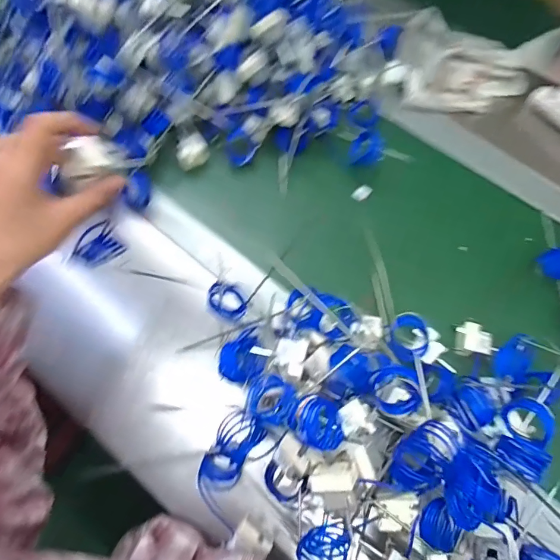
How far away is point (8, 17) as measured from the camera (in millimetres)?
569

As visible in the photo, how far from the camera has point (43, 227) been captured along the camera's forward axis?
281 millimetres

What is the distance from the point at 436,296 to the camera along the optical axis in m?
0.60

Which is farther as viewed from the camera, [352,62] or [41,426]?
[352,62]

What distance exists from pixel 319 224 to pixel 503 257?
0.27m

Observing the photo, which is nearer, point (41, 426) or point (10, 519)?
point (10, 519)

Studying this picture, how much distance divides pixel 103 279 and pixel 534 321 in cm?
60.0

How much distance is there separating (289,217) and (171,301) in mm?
252

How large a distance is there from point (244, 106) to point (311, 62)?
0.363 feet

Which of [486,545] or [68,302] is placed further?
[68,302]

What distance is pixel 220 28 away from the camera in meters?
0.55

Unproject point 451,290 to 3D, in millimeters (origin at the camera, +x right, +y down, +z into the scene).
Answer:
(255, 15, 590)

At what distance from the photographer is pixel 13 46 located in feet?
1.88

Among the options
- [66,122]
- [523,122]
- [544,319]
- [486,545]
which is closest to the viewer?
[66,122]

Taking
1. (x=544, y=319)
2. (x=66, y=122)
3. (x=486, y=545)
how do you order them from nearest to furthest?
(x=66, y=122) → (x=486, y=545) → (x=544, y=319)

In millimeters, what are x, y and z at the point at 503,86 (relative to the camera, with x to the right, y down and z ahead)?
(365, -315, 646)

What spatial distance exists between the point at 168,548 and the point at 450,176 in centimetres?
57.5

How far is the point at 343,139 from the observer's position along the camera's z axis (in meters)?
0.62

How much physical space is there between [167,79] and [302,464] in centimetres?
53.8

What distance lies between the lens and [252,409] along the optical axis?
15.64 inches

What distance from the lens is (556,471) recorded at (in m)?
0.45

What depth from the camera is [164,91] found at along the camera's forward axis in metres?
0.57

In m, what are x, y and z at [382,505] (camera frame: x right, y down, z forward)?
(0.092, 0.202, 0.355)
